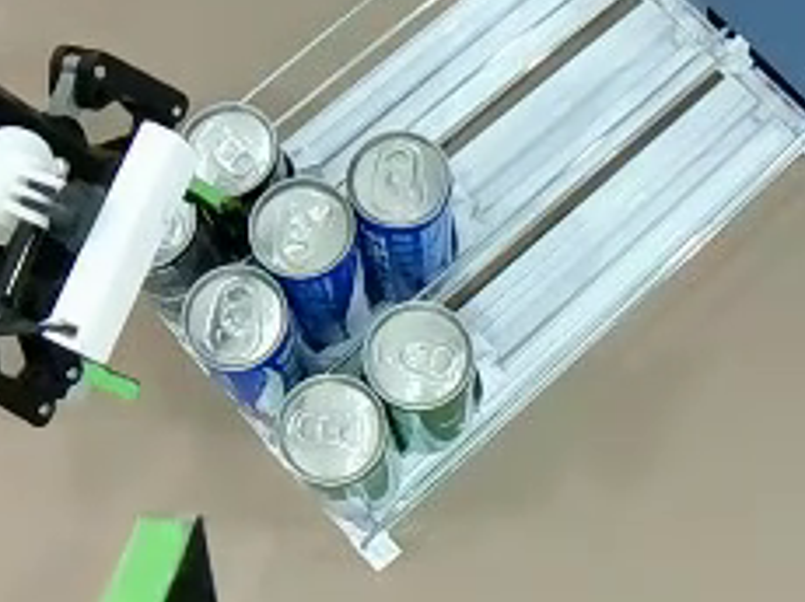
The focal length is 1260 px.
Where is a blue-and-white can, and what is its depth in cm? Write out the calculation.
Pixel: (397, 183)
Opposite edges: (358, 224), (451, 205)
Span in pixels = √((451 - 358)² + (224 - 205)²) = 95 px
True span ≈ 4.6 cm
Distance = focal length × true span / span in pixels = 1260 × 4.6 / 95 = 61.0 cm
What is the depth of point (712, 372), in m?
0.726
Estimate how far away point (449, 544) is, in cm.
68.8
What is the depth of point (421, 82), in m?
0.777
